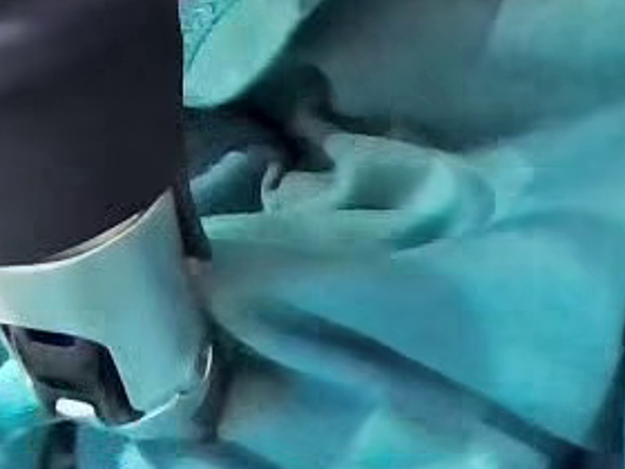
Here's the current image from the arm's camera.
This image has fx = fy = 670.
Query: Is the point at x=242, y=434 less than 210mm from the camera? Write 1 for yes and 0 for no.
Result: 1
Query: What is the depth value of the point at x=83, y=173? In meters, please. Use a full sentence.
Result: From the lens, the point at x=83, y=173 is about 0.063m away.
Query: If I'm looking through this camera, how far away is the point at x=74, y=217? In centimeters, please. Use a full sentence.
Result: The depth of the point at x=74, y=217 is 6.5cm.
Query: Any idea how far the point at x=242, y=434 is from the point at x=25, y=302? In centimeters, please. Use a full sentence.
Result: The direct distance between the point at x=242, y=434 and the point at x=25, y=302 works out to 4.8cm.
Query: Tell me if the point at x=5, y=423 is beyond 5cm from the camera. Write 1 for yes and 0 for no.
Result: 1
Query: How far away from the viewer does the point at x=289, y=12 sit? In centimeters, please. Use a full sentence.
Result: The distance from the camera to the point at x=289, y=12 is 10.3cm.
